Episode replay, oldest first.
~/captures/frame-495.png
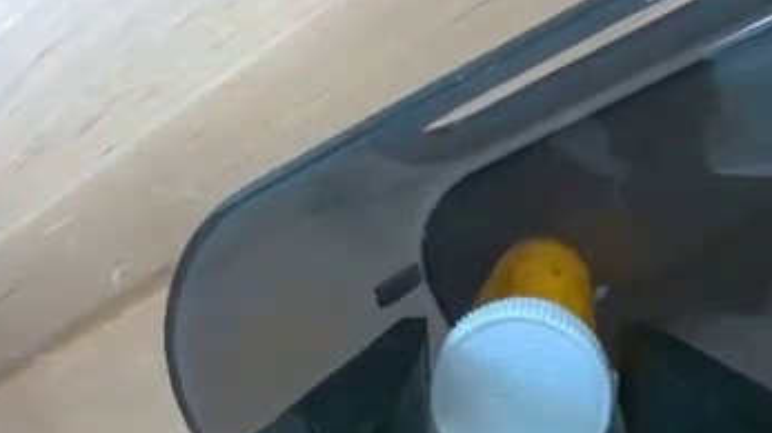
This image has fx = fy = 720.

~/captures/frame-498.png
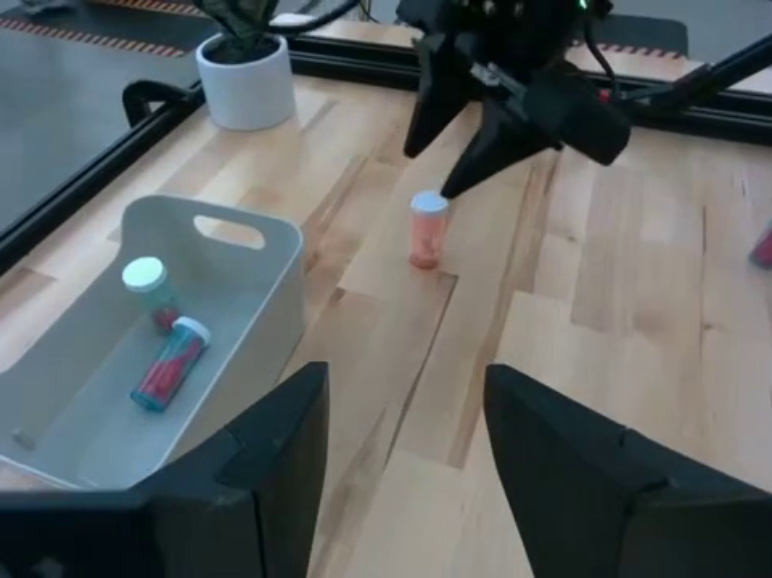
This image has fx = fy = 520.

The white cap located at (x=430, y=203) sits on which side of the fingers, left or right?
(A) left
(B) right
B
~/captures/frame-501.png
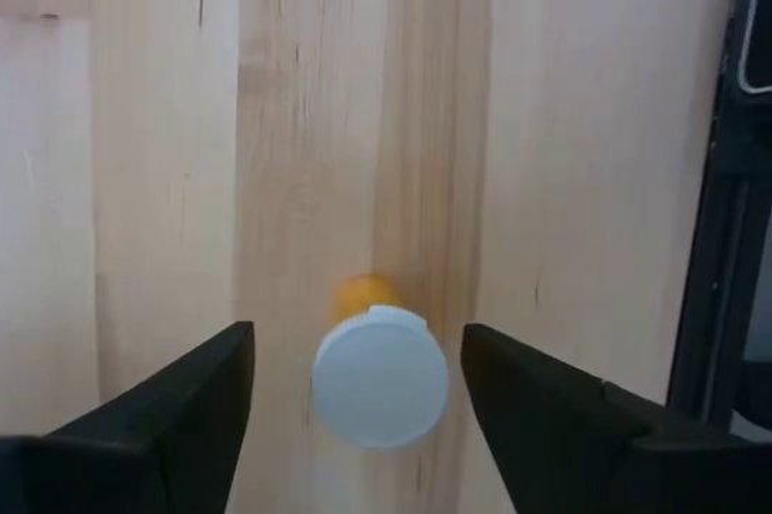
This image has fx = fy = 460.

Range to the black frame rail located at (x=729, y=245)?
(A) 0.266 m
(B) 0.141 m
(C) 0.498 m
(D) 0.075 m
B
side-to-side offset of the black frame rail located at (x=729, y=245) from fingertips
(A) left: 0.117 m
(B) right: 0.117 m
B
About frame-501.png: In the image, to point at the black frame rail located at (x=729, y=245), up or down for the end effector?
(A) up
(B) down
A
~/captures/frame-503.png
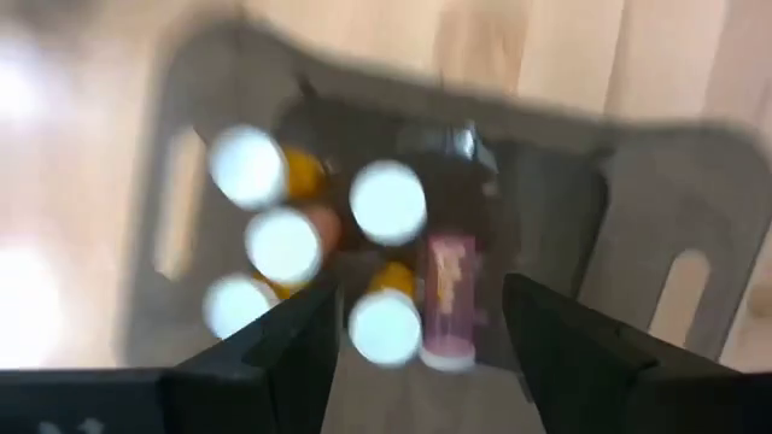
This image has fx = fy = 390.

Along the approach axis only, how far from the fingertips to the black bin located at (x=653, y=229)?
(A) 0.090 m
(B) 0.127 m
A
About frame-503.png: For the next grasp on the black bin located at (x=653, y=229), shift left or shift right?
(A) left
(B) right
B
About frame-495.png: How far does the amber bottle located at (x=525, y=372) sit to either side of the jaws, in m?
left: 0.001 m
